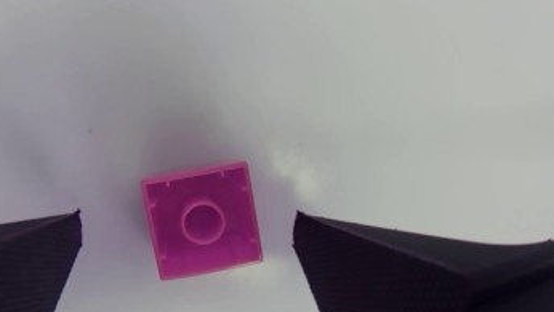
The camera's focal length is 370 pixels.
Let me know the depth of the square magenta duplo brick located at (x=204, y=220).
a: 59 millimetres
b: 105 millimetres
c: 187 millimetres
b
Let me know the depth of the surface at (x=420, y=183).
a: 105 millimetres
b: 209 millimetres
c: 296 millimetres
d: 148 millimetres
d
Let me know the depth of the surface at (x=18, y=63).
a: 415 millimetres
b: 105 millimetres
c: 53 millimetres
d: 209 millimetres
b
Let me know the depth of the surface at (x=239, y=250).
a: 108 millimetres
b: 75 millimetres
a
